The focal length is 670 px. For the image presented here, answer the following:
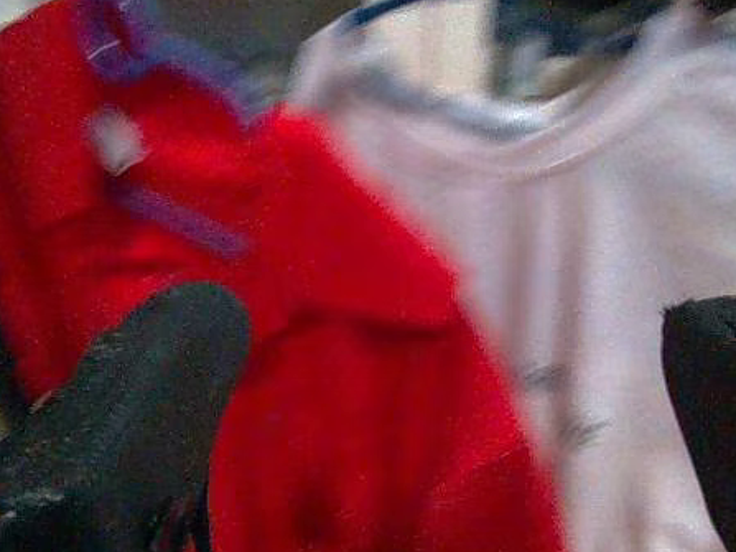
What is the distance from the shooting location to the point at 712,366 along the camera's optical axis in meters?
0.085

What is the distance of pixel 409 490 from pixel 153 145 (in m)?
0.183

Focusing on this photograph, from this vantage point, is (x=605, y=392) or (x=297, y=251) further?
(x=605, y=392)

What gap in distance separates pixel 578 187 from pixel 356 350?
0.131m

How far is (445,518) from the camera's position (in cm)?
27.2

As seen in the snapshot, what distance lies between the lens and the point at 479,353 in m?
0.247

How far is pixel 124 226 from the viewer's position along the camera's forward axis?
1.031ft

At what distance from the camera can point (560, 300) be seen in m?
0.331

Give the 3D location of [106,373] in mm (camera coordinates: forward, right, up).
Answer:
(73, -28, -11)

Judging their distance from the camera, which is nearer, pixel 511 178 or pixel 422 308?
pixel 422 308

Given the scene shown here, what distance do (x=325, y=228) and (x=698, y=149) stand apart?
15.6 cm

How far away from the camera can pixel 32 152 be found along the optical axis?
0.298 meters

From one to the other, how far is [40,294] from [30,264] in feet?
0.057

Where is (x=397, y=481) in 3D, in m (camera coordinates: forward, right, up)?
(0.286, 0.013, -0.088)

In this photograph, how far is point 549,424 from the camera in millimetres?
354

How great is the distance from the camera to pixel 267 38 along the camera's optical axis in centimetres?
85.2

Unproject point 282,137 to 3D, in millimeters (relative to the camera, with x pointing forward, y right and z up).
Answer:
(241, -31, 50)

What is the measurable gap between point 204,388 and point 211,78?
0.198 metres

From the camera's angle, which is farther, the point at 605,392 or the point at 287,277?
the point at 605,392

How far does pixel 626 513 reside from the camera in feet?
1.126

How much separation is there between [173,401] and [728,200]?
0.259m
